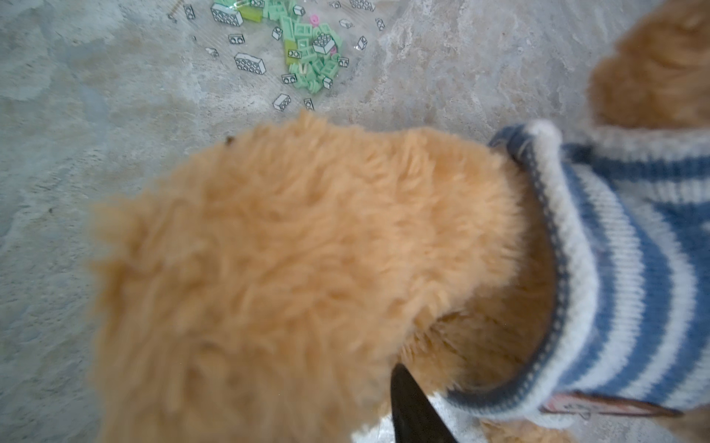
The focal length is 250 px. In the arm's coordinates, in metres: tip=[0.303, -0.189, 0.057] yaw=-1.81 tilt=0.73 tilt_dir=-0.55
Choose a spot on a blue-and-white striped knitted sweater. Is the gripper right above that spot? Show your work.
Blue-and-white striped knitted sweater: pixel (622, 186)
Going straight down, the gripper lands at: (316, 350)
Error right in the picture ≈ 0.077 m
Error up in the picture ≈ 0.060 m
Picture right, in the arm's axes = (cos(yaw), sin(yaw)) = (cos(-1.81), sin(-1.81)) = (-0.237, -0.972)
Picture up, in the arm's axes = (-sin(yaw), cos(yaw)) = (0.972, -0.237)
Move = error right · picture right + error up · picture up = 0.077 · (-0.237, -0.972) + 0.060 · (0.972, -0.237) = (0.040, -0.089) m
Target = tip + move = (0.303, -0.189) + (0.040, -0.089) = (0.343, -0.278) m
Distance to move = √(0.040² + (-0.089)²) = 0.098 m
Lined up (within 0.02 m)? 0.098 ≥ 0.02, so no
